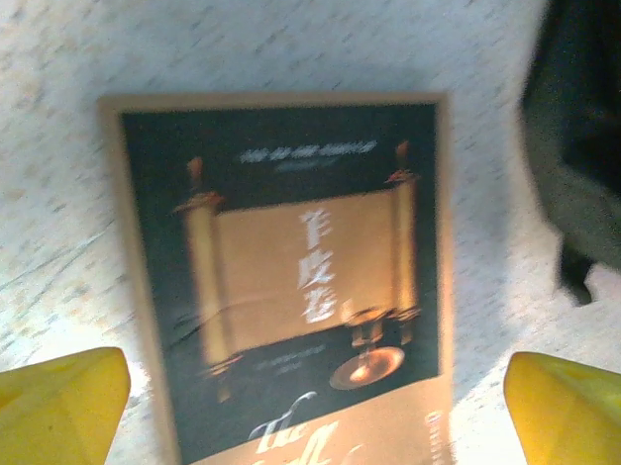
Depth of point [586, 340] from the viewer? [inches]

12.1 in

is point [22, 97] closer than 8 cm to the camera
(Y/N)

N

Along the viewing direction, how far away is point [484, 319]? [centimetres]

24.6 cm

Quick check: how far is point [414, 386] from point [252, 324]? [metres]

0.098 m

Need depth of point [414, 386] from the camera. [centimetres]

20.0 cm

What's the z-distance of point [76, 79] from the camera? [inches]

5.1 in

